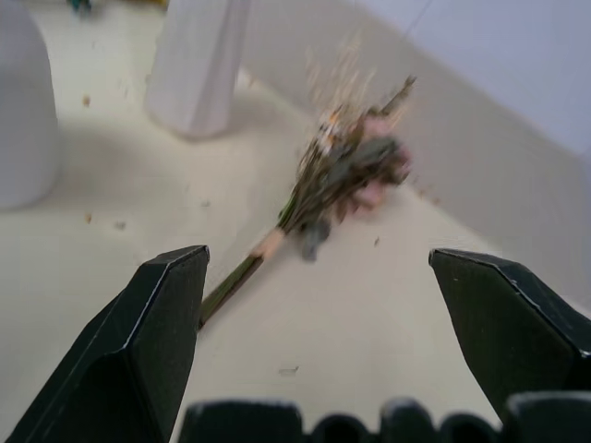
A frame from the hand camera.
the surface at [183, 145] vs the surface at [233, 278] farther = The surface at [183, 145].
viewer distance to the surface at [157, 404] = 6 cm.
depth at the surface at [188, 223] = 28 cm.
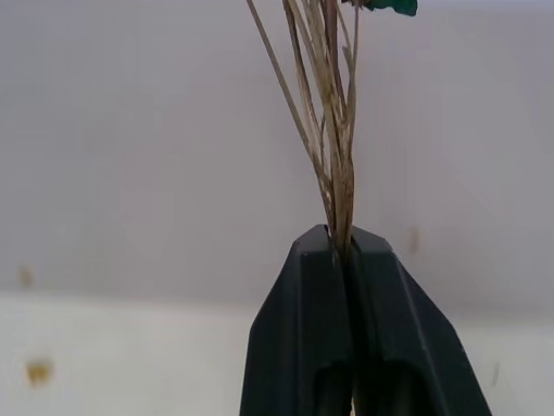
viewer distance to the surface at [382, 251] = 8 cm.
depth at the surface at [375, 317] = 7 cm.
